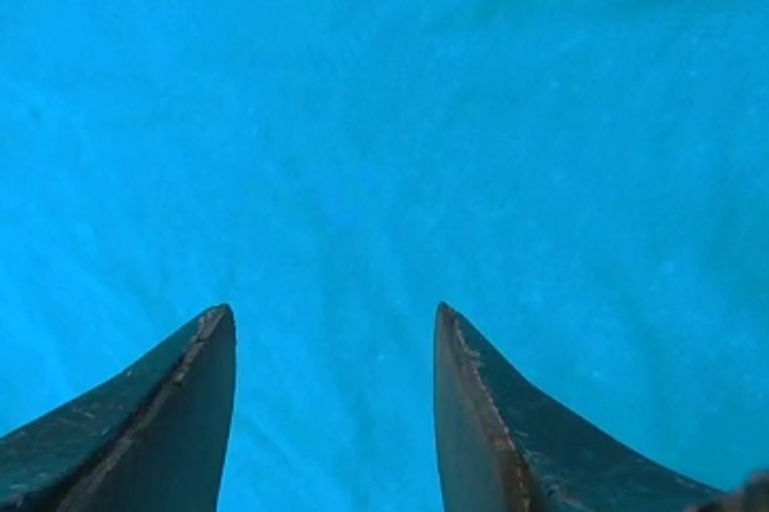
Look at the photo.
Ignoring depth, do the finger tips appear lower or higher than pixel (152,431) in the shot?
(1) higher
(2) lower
(1)
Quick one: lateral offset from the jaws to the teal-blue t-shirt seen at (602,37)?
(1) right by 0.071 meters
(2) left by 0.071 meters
(1)
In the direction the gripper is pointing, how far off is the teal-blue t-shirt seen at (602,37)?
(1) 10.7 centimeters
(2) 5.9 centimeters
(1)
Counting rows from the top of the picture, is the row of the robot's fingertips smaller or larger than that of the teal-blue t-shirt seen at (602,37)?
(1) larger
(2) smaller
(1)
